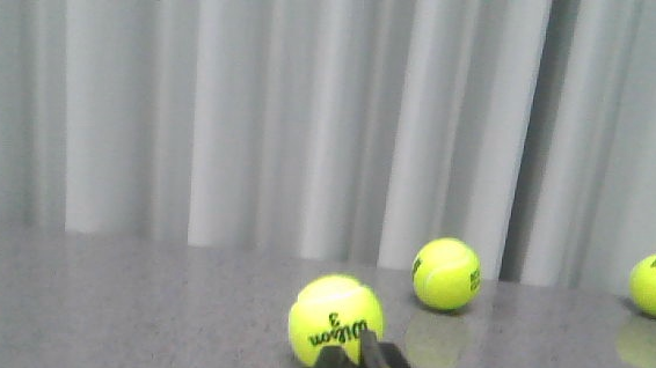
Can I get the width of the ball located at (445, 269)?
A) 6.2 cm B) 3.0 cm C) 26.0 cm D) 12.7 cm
A)
